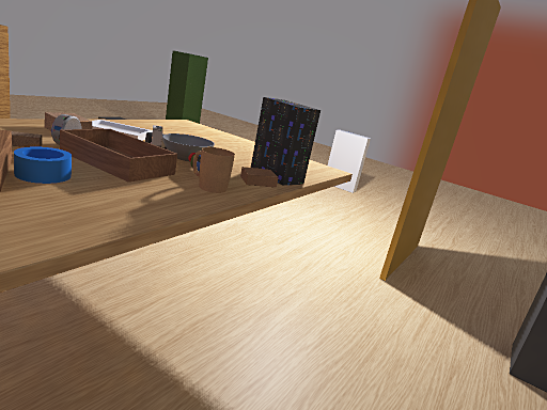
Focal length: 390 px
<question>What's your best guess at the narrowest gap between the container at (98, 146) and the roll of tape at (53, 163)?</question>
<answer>approximately 8.0 centimetres</answer>
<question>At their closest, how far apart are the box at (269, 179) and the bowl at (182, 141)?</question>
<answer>approximately 12.0 centimetres</answer>
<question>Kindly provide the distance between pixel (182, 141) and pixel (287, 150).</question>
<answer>approximately 36.3 centimetres</answer>
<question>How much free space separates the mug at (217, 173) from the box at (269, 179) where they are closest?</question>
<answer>approximately 7.7 centimetres</answer>
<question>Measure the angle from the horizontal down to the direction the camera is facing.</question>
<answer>approximately 19 degrees</answer>
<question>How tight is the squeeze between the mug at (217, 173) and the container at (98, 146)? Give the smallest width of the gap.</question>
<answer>approximately 5.3 centimetres</answer>
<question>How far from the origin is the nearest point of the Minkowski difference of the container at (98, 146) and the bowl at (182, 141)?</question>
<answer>approximately 7.5 centimetres</answer>
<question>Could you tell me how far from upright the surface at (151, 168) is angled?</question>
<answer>approximately 0 degrees</answer>
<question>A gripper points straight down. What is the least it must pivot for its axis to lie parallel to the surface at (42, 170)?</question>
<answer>approximately 0 degrees</answer>
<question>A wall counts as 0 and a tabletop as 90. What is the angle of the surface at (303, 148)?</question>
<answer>approximately 0 degrees</answer>
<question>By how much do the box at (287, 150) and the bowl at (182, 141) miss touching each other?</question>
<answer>approximately 12.0 centimetres</answer>
